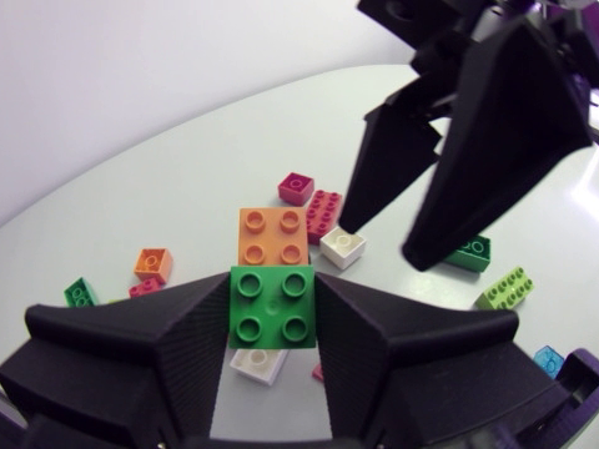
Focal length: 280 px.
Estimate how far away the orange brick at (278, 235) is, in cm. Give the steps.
Physical span ≈ 3.1 cm
Edges: (238, 235), (306, 235)
Span in the image = 306 − 238 = 68 px
Distance = focal length × physical span ÷ span in the image = 280 × 3.1 ÷ 68 = 12.8 cm
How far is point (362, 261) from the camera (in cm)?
26.1
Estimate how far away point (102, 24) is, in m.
0.374
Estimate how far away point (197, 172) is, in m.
0.412
